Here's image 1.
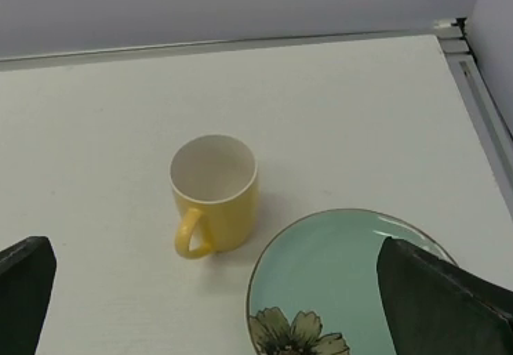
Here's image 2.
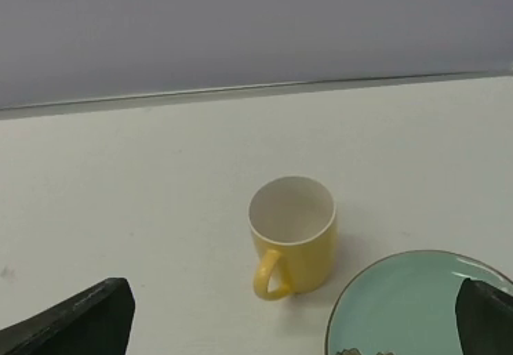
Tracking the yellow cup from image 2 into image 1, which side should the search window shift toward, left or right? left
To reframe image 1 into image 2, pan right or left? left
